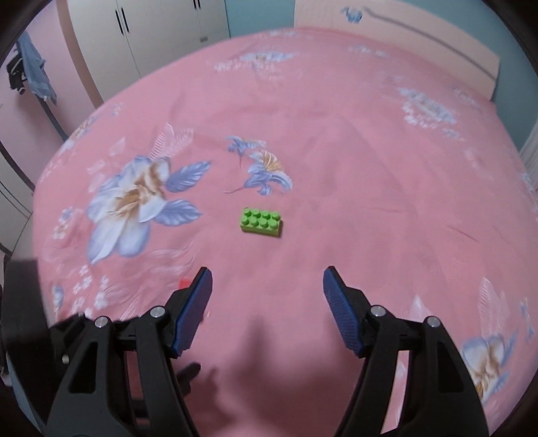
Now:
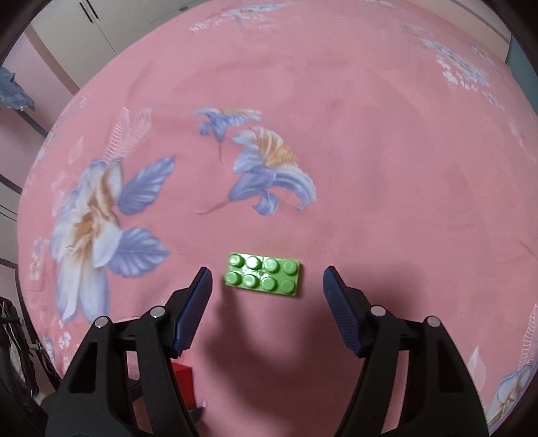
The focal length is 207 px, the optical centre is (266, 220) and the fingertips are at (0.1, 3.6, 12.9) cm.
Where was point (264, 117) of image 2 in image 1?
[268, 145]
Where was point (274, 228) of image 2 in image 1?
[268, 201]
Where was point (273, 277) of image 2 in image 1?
[266, 219]
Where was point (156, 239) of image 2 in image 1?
[194, 206]
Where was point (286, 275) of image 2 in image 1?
[273, 219]
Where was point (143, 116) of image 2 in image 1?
[186, 133]
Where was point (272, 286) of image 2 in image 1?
[265, 223]
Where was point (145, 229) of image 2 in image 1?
[186, 200]
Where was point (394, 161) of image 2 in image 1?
[343, 173]
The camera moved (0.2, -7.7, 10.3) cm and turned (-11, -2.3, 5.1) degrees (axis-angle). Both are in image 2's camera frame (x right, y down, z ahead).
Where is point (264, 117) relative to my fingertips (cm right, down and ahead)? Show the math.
Match in image 1: (268, 145)
Lens distortion: too large to triangulate
Depth ≈ 17.1 cm
Right of the camera ≈ -0.2 cm
Down from the camera ≈ -9.3 cm
From the fingertips = (right, down, depth) - fingertips = (-0.2, -9.3, 17.1) - (0.1, 3.6, 12.9) = (-0.3, -12.9, 4.2) cm
Between the fingers? no
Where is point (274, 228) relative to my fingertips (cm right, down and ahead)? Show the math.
Match in image 1: (268, 201)
Lens distortion: small
Without the rotation = (268, 201) rotated by (11, 2.3, -5.1) degrees = (273, 159)
Parallax in y = 159 - 228 = -69 px
Pixels from centre = 159 - 220 = -61 px
Depth = (focal length * move down - pixels from centre * move ahead) / parallax = (207 * (-7.7) - (-61) * 10.3) / (-69) = (-1593.9 - (-628.3)) / (-69) = -965.6 / (-69) = 14.0 cm
Right of the camera = (x - centre x) * depth / focal length = (274 - 266) * 14.0 / 207 = 0.5 cm
Down from the camera = (y - centre y) * depth / focal length = (228 - 220) * 14.0 / 207 = 0.5 cm
From the fingertips = (right, down, depth) - fingertips = (0.5, 0.5, 14.0) - (0.1, 3.6, 12.9) = (0.4, -3.1, 1.1) cm
Between the fingers? no
